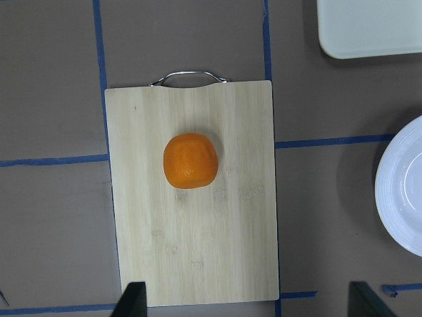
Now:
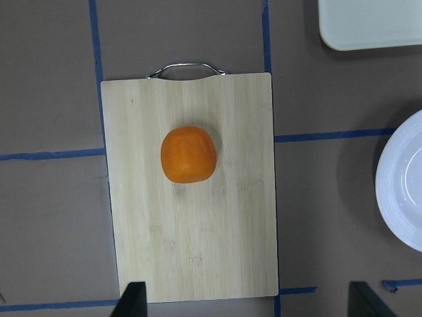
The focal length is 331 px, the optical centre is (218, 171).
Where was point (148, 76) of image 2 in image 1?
[151, 84]
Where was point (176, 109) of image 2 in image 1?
[178, 115]
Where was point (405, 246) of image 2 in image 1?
[405, 251]
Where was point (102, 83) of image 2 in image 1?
[106, 91]
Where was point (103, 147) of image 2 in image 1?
[106, 153]
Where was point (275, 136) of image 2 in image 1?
[276, 142]
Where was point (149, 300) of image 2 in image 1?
[151, 303]
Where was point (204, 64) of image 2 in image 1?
[206, 72]
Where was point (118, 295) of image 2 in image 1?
[120, 297]
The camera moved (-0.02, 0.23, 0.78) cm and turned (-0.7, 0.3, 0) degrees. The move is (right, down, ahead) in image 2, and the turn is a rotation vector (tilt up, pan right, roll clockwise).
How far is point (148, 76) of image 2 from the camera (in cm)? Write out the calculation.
In image 1: (151, 84)
Lens distortion: small
Without the rotation = (151, 84) rotated by (0.7, -0.3, 0) degrees = (149, 80)
Disparity in y = 80 - 76 = 4 px, too small to triangulate
Estimated depth ~ 46.9 cm
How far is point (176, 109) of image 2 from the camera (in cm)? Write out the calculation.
In image 1: (178, 115)
Lens distortion: small
Without the rotation = (178, 115) rotated by (0.7, -0.3, 0) degrees = (176, 111)
Disparity in y = 111 - 109 = 2 px, too small to triangulate
Estimated depth ~ 46.6 cm
